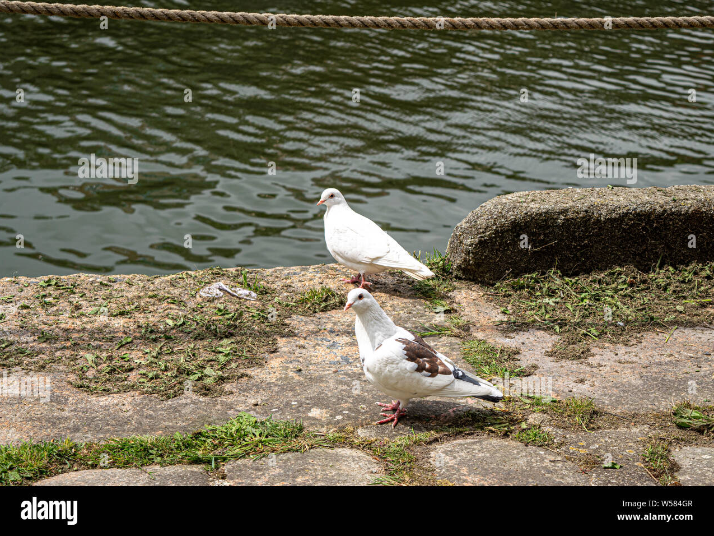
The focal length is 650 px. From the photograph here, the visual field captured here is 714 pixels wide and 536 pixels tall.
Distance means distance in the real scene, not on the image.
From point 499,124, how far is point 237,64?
567 centimetres

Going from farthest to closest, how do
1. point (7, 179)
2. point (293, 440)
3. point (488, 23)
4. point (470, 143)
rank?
point (470, 143) > point (7, 179) > point (488, 23) > point (293, 440)

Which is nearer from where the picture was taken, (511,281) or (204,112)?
(511,281)

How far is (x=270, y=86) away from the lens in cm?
1285

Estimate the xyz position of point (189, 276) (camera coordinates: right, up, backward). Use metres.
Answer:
(-1.60, -0.08, -6.23)

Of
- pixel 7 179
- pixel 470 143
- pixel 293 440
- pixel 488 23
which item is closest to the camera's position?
pixel 293 440

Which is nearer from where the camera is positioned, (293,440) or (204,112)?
(293,440)

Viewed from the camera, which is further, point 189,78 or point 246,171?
point 189,78

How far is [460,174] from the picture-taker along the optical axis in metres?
10.5

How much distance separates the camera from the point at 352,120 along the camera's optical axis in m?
11.8

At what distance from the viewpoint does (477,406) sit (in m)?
4.42

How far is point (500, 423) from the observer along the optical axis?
4.16 meters

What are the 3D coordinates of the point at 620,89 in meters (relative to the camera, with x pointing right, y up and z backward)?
(5.43, 3.67, -13.47)

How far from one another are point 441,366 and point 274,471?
1201 millimetres

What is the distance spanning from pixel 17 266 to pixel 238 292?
12.6 ft

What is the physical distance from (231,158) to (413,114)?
3667 mm

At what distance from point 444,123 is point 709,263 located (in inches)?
261

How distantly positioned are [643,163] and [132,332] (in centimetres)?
903

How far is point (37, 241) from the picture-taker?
850cm

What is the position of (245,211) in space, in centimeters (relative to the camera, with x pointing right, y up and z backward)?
(-161, 82, -937)

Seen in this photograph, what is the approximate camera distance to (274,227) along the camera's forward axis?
9.10 m

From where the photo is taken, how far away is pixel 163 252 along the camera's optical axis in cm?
849

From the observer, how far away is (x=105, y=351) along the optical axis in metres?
5.04
